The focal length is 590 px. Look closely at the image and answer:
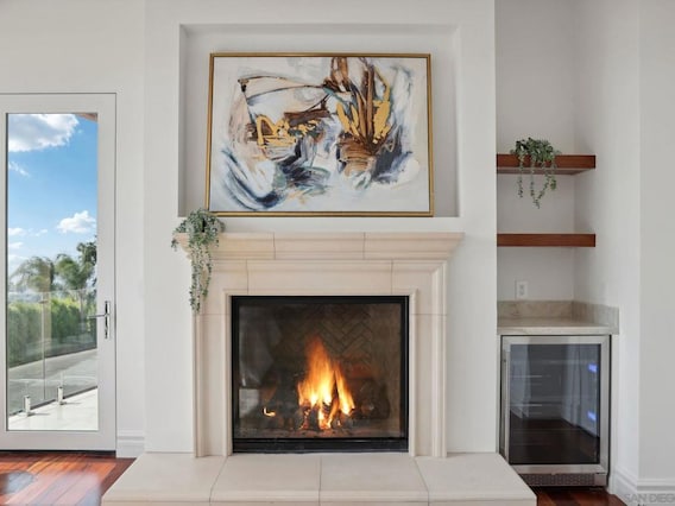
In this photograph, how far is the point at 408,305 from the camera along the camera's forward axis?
323 cm

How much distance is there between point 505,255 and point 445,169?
743 mm

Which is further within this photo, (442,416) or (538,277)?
(538,277)

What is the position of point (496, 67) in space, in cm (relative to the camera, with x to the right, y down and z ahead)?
(99, -116, 372)

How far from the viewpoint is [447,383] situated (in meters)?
3.22

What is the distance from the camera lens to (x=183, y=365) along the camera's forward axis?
3214 mm

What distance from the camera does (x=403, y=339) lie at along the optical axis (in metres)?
3.26

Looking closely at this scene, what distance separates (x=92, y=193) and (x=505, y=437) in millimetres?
2892

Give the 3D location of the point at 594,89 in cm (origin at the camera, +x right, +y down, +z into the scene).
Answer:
(150, -95, 347)

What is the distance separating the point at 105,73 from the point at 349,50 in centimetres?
158

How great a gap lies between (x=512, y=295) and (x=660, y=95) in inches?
53.9

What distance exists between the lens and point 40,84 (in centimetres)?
373

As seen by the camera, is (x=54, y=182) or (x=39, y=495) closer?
(x=39, y=495)

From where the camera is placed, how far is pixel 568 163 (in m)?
3.44

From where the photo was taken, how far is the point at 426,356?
3.20m

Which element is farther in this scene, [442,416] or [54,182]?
[54,182]

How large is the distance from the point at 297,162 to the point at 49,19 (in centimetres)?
193

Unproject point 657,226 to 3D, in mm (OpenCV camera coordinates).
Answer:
(1627, -136, 3031)

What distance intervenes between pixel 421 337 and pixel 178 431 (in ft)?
4.62

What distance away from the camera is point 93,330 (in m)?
3.76

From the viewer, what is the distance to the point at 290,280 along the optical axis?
3.15m
